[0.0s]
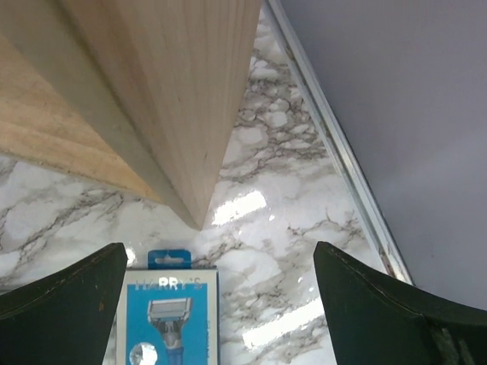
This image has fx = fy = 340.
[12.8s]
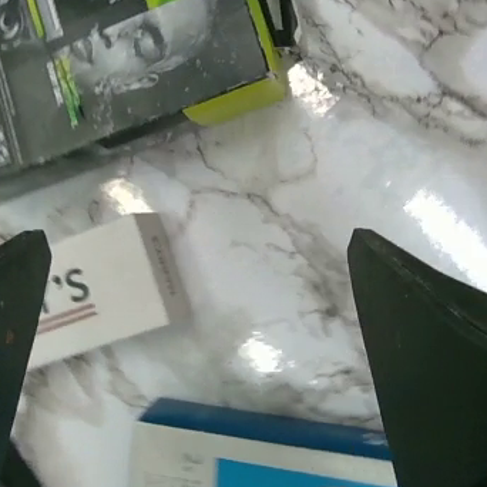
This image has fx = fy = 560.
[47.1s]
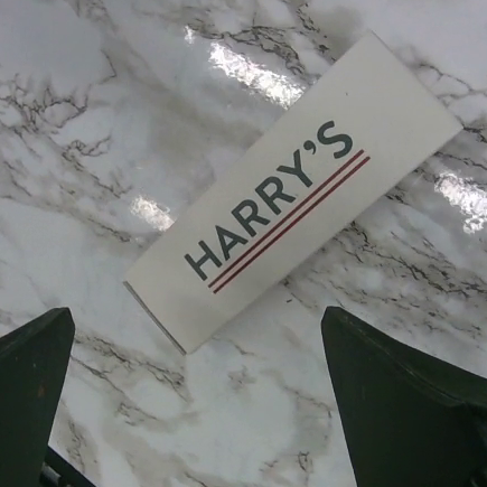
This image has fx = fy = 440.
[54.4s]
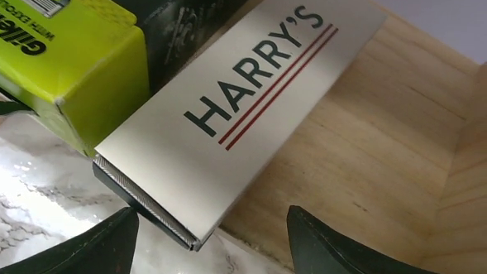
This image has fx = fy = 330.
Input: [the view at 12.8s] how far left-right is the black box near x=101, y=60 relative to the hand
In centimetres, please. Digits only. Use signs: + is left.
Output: 5
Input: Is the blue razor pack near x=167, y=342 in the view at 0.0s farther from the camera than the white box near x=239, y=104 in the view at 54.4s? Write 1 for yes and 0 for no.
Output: 1
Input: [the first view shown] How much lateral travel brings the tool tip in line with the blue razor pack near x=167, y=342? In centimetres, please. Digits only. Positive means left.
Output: 6
